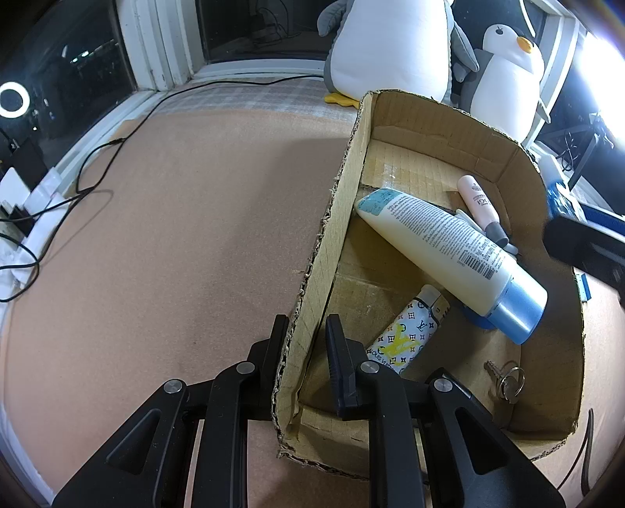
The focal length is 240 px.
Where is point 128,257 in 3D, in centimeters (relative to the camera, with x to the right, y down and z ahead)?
(-14.6, -0.2, 15.5)

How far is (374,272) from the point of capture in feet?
0.483

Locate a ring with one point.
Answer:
(508, 381)

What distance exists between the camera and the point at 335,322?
0.110 m

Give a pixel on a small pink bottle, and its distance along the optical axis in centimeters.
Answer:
[474,199], 15.5 centimeters

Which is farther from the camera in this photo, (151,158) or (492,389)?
(151,158)

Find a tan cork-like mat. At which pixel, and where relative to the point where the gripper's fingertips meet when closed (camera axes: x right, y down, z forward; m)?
[175,234], offset (-0.103, -0.055, 0.035)

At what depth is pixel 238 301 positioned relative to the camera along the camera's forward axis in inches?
5.59

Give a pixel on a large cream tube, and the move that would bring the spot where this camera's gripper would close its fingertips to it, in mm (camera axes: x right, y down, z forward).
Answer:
(441,242), offset (75, -44, -10)

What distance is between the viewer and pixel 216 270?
0.151 m

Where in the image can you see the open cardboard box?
(531, 164)

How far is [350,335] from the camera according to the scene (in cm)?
12.7

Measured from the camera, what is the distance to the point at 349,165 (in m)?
0.123

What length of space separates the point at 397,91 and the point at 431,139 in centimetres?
6.1

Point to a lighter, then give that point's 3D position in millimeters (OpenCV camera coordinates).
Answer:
(406,335), at (52, 40, 115)

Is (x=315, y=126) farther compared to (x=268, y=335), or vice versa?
(x=315, y=126)

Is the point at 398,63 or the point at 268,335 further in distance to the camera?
the point at 398,63

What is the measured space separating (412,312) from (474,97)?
332 mm

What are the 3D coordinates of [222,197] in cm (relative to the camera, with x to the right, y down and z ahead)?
(-7.1, -5.1, 18.3)

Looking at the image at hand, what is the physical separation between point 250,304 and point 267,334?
0.021 m

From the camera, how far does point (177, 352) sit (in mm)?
124

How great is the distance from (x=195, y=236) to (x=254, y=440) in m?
0.144

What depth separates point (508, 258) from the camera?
4.05 inches
